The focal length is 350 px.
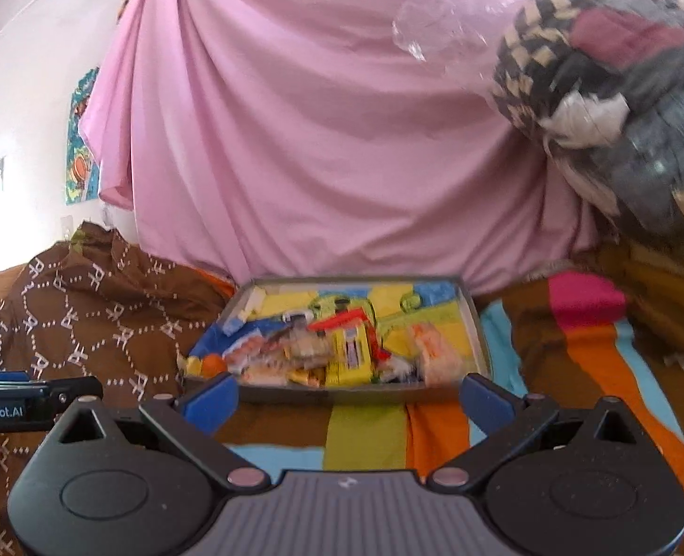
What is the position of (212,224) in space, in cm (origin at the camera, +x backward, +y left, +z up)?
(-56.5, 22.2, 9.2)

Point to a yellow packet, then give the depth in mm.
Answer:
[350, 357], 366 mm

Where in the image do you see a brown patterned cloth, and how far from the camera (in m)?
(97,308), 0.417 m

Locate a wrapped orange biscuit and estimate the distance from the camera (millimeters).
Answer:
(432, 357), 312 millimeters

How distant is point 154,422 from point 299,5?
2.298 feet

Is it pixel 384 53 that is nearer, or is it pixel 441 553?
pixel 441 553

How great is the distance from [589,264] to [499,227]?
162mm

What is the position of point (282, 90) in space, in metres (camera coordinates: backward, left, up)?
(-0.541, 0.104, 0.327)

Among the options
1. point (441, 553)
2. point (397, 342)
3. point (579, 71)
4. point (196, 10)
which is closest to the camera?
point (441, 553)

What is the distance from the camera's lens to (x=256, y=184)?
56.7cm

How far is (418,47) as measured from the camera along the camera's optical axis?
44.9 centimetres

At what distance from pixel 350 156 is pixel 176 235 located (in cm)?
34.6

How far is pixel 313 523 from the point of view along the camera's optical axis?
4.4 cm

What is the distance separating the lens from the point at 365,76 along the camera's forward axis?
1.710 feet

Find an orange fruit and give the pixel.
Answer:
(214, 364)

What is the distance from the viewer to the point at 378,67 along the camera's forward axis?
20.78 inches

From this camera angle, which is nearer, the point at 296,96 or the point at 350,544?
the point at 350,544

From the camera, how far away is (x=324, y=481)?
0.054m

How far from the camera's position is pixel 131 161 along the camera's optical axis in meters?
0.566

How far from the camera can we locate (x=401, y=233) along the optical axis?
537 mm

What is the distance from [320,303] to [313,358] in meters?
0.192

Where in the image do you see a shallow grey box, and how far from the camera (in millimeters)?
[336, 394], 339 millimeters
